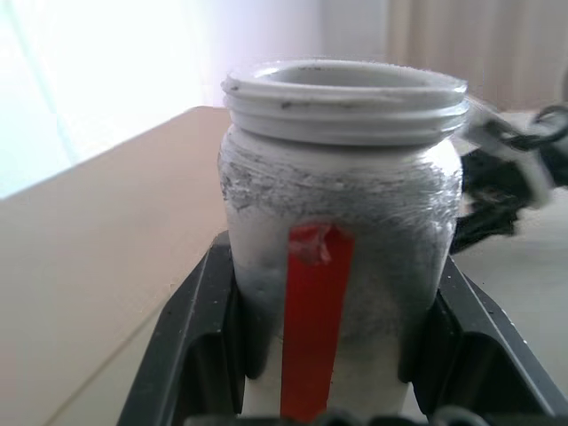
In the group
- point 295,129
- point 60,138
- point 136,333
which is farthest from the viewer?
point 60,138

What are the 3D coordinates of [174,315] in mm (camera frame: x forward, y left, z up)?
(61, 19, -18)

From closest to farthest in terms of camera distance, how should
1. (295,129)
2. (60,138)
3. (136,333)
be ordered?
1. (295,129)
2. (136,333)
3. (60,138)

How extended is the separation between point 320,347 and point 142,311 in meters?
0.27

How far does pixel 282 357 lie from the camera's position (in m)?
0.06

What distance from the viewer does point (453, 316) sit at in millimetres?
62

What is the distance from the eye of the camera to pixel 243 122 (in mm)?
58

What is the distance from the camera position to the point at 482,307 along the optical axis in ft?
0.21

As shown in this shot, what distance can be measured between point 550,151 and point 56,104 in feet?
2.30

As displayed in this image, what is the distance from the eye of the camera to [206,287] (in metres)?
0.07

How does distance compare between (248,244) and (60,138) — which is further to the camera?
(60,138)

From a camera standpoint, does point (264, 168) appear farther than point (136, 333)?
No

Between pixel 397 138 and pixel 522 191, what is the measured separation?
0.24 m

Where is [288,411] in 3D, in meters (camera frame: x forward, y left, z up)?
(0.070, -0.001, -0.040)

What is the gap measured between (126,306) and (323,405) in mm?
271

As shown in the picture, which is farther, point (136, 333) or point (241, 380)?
point (136, 333)

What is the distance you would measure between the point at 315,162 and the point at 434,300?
3.6 cm

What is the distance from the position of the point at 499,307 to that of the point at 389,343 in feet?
0.07

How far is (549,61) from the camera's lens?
89.2 centimetres

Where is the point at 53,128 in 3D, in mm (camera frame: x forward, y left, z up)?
(603, 402, 149)

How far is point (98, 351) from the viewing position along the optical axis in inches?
10.22

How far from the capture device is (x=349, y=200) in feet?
0.18

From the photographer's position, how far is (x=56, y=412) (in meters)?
0.22
